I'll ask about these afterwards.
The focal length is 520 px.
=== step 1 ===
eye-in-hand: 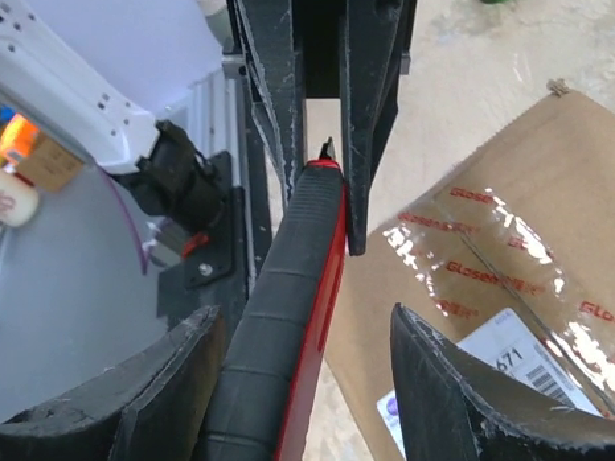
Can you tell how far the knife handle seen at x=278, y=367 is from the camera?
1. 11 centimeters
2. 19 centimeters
1
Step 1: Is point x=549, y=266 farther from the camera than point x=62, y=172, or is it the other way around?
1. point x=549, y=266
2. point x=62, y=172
2
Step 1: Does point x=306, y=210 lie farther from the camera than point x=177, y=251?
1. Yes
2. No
2
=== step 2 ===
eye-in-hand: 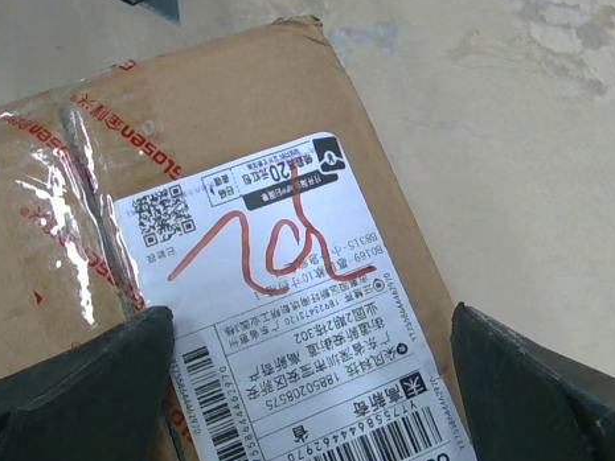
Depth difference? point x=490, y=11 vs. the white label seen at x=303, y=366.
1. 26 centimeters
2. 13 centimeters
1
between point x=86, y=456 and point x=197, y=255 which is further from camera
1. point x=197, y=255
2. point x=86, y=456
1
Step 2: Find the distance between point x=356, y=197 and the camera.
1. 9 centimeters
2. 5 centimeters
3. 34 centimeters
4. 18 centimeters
4
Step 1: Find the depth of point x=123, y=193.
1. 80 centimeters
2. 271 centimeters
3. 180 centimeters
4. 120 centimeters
1
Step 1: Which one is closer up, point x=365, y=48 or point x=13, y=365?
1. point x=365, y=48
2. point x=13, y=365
1
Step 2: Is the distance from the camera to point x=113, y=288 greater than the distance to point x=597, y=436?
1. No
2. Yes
2
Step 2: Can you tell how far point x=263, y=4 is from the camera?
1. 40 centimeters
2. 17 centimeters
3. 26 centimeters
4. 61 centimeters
1
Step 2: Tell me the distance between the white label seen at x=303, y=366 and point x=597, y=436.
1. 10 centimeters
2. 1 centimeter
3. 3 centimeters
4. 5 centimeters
1
